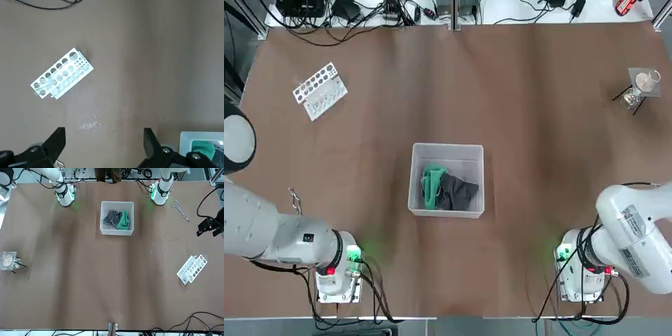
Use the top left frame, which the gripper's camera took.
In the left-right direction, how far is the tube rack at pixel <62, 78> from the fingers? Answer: left by 18.8 centimeters
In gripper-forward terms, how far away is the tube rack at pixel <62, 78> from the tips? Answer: 35.8 centimeters
